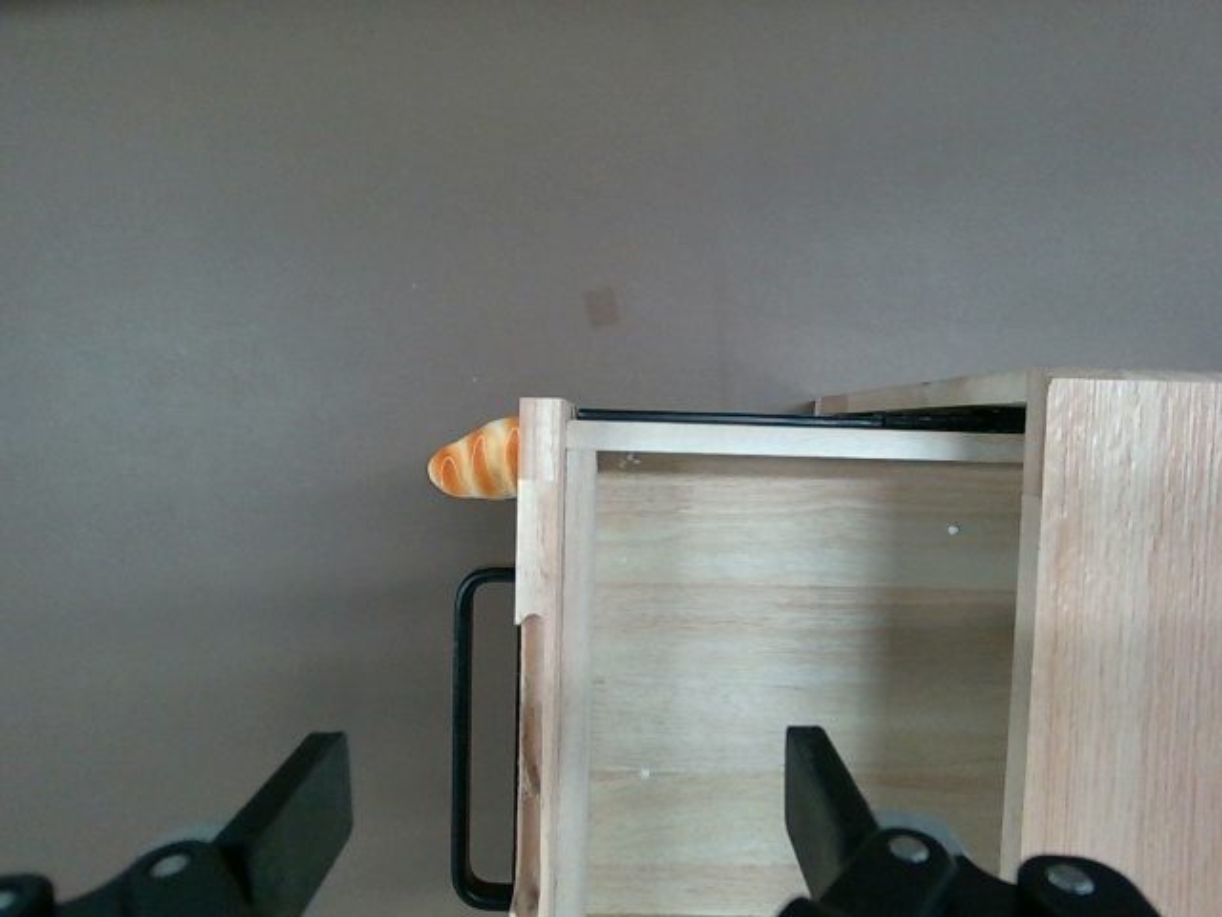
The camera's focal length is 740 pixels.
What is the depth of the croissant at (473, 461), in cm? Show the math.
Real size ≈ 5.2 cm
Edge pixels: (473, 430), (473, 497)
Size in the image = 497 - 430 = 67 px
Distance from the camera = focal length * real size / size in the image = 740 * 5.2 / 67 = 57.4 cm
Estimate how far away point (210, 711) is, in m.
0.610
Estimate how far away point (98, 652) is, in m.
0.606
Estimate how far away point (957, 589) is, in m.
0.401
